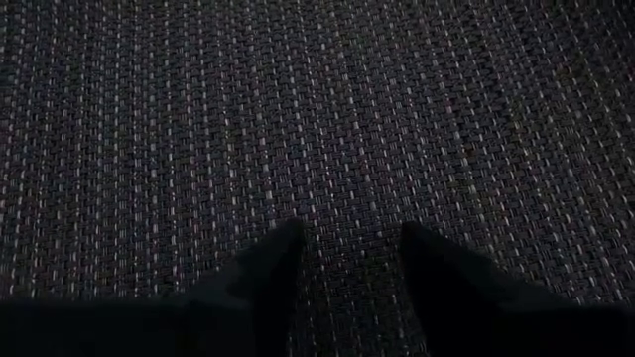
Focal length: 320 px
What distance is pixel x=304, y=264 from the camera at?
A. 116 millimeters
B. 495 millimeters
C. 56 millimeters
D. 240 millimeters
A.
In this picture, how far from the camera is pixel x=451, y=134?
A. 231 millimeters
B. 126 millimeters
B.
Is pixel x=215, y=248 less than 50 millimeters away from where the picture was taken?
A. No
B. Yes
A.
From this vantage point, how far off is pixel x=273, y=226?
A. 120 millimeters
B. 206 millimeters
A.
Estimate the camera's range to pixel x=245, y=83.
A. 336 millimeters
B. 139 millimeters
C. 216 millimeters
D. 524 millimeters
B.
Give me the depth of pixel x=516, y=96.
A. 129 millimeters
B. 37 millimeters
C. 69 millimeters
A.
